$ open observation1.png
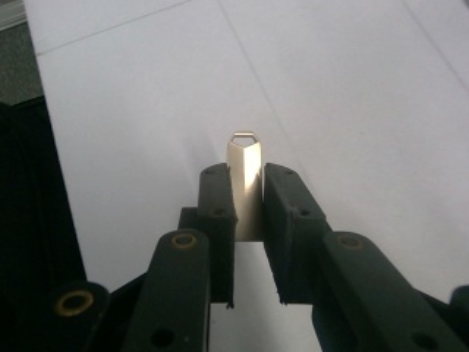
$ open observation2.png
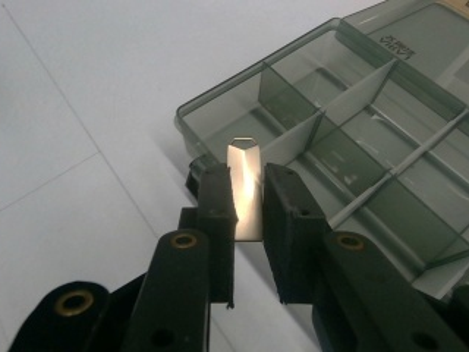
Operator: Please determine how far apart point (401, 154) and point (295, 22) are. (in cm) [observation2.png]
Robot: About 14.0 cm.
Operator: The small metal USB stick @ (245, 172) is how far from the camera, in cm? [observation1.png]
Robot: About 9.4 cm.
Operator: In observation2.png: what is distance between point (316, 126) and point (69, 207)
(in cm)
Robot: About 15.6 cm.
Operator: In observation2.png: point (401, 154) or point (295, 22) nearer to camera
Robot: Point (401, 154).
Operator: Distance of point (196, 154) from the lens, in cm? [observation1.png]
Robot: About 15.4 cm.
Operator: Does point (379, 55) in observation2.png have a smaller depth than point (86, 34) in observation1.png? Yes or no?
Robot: No.
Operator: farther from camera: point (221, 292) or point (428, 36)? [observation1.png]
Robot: Point (428, 36).
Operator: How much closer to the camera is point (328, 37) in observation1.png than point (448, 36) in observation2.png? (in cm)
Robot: 9.0 cm.
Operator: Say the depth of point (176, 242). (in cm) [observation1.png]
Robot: About 6.8 cm.
